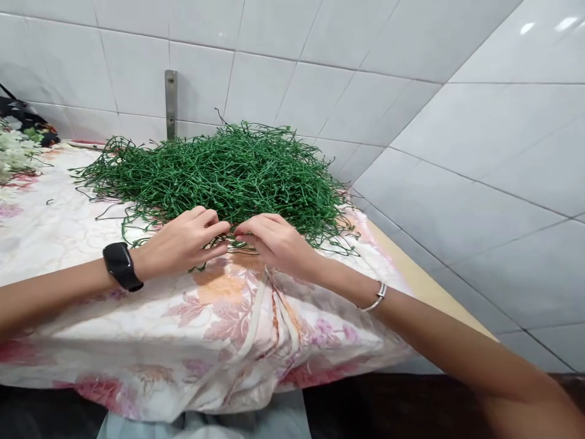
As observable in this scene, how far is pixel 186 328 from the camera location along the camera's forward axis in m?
0.18

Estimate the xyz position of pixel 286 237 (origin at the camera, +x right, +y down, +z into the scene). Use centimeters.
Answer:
(-0.8, 2.6, 22.0)

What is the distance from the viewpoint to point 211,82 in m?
0.44

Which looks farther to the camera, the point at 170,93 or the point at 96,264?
the point at 170,93

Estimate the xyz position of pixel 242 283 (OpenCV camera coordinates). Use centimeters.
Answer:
(-6.2, 10.9, 24.2)

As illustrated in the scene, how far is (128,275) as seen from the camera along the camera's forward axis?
0.458 ft

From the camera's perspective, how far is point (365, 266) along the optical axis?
1.215 feet

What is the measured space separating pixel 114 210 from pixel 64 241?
9.8cm

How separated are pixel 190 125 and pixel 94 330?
2.085 feet

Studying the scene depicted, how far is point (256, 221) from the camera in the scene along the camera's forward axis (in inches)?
9.11

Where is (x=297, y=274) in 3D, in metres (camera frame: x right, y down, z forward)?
(0.003, 0.080, 0.230)

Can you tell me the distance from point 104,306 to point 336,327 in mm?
262

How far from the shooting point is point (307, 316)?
24.6 centimetres

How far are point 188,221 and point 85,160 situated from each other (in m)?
0.48

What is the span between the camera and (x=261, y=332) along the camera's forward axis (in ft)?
0.69

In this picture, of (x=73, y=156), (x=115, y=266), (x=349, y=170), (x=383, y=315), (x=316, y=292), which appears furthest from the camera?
(x=349, y=170)

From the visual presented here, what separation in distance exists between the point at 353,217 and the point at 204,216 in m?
0.36

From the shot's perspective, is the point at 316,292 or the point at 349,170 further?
the point at 349,170

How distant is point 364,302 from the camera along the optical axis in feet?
0.81

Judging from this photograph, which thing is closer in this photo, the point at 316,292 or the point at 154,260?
the point at 154,260

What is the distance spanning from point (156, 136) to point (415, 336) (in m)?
0.73

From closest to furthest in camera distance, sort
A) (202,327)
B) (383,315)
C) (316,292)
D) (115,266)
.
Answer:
1. (115,266)
2. (202,327)
3. (383,315)
4. (316,292)

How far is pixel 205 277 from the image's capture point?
0.23 m
